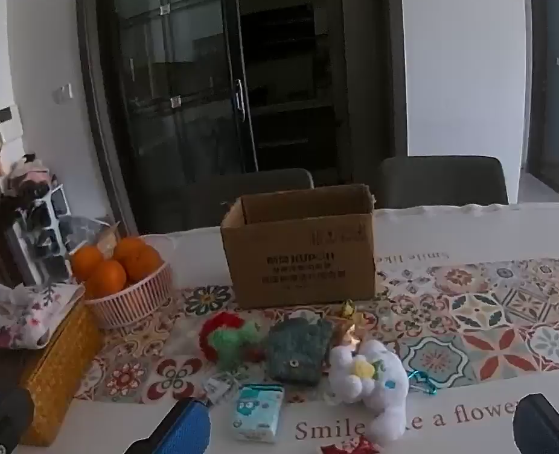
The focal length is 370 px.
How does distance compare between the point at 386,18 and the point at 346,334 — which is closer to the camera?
the point at 346,334

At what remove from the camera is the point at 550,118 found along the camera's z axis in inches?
118.37

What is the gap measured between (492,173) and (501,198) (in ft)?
0.242

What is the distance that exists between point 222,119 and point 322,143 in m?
0.985

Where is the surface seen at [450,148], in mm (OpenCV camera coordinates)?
(778, -395, 1602)

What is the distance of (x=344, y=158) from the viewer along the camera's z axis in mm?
1963

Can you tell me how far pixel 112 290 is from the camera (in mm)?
606

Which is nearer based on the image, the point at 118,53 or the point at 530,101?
the point at 118,53

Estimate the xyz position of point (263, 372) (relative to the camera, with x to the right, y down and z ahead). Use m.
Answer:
(-0.026, 0.194, 0.478)

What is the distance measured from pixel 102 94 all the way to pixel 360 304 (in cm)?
181.4

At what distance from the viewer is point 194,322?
2.008ft

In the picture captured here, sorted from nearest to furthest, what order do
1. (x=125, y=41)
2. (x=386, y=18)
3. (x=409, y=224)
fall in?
(x=409, y=224), (x=386, y=18), (x=125, y=41)

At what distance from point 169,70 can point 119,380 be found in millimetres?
1631

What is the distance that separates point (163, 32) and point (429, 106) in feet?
4.420

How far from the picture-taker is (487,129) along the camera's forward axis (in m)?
1.533

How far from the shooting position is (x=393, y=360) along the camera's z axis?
38.9 centimetres

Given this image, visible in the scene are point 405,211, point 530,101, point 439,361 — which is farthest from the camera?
point 530,101

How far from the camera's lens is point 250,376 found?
18.65 inches

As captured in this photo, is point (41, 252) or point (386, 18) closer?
point (386, 18)

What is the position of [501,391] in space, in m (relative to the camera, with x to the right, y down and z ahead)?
(0.262, 0.194, 0.356)

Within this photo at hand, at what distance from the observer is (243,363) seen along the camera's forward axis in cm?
49.9

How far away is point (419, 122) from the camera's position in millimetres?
1575

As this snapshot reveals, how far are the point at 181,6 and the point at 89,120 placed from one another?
733 mm
